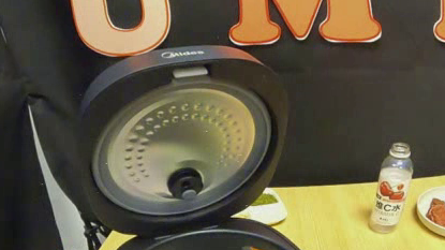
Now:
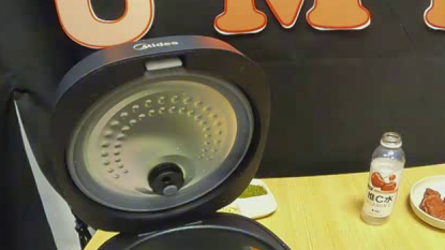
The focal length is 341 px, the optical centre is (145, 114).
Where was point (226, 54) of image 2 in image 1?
[249, 64]
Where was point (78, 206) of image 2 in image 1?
[99, 209]
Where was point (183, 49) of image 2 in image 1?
[209, 59]
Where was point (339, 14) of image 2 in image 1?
[351, 27]
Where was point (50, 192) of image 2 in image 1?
[60, 196]
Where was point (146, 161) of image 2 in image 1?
[166, 166]
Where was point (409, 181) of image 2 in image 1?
[416, 191]
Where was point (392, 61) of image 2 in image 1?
[402, 73]
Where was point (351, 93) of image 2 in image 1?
[361, 104]
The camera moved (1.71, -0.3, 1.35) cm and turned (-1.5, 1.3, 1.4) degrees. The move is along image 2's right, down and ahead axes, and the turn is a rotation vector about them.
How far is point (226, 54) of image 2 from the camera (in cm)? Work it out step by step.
Same point in image 1: (249, 64)
Lens distortion: too large to triangulate
Depth ≈ 29.9 cm
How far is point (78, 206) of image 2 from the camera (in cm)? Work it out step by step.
Same point in image 1: (99, 209)
Lens distortion: too large to triangulate
Depth ≈ 38.4 cm
